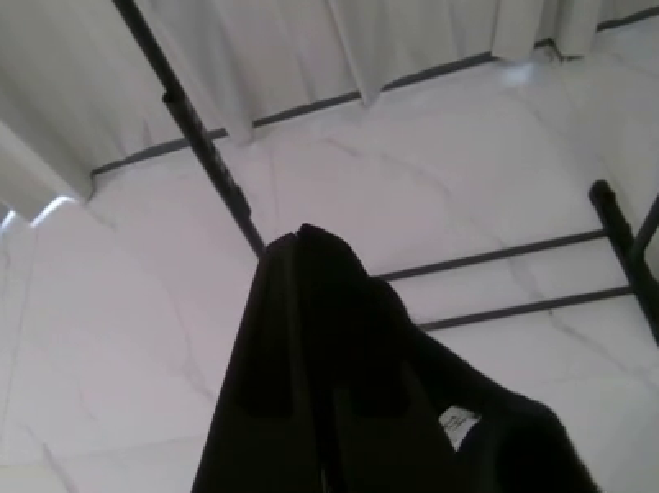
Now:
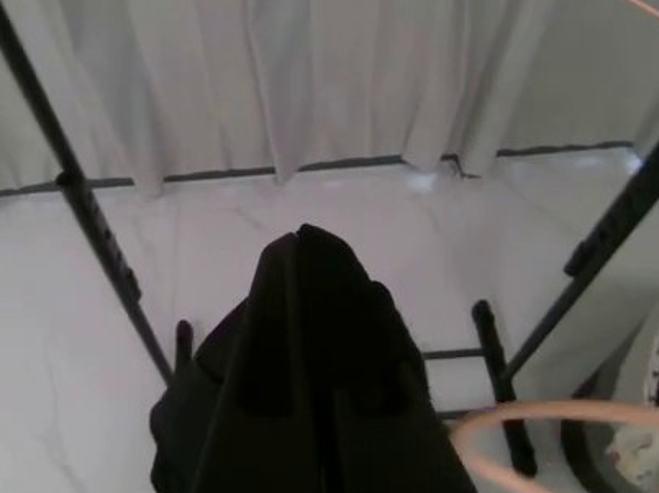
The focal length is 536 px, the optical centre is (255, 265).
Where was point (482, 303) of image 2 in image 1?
[600, 183]
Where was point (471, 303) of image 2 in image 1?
[587, 186]
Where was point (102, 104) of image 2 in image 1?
[185, 59]
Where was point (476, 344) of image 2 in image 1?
[597, 226]
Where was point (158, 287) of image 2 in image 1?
[263, 224]
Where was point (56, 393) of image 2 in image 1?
[188, 330]
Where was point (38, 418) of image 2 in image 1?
[176, 353]
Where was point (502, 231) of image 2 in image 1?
[614, 108]
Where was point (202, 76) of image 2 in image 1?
[274, 12]
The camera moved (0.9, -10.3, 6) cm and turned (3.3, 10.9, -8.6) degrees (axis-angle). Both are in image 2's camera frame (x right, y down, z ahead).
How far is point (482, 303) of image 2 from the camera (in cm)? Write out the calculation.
In image 1: (600, 183)
Lens distortion: small
With the camera's turn undone = (600, 183) rotated by (-3.3, -10.9, 8.6) degrees = (474, 261)
Disparity in y = 261 - 303 = -42 px
Pixels from centre = 261 - 265 = -4 px
Depth = (focal length · move down - pixels from centre · move ahead) / disparity = (536 · (-10.3) - (-4) · 6) / (-42) = (-5520.8 - (-24)) / (-42) = -5496.8 / (-42) = 130.9 cm
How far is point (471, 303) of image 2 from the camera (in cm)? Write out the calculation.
In image 1: (587, 186)
Lens distortion: small
With the camera's turn undone = (587, 186) rotated by (-3.3, -10.9, 8.6) degrees = (464, 261)
Disparity in y = 261 - 303 = -42 px
Pixels from centre = 261 - 265 = -4 px
Depth = (focal length · move down - pixels from centre · move ahead) / disparity = (536 · (-10.3) - (-4) · 6) / (-42) = (-5520.8 - (-24)) / (-42) = -5496.8 / (-42) = 130.9 cm
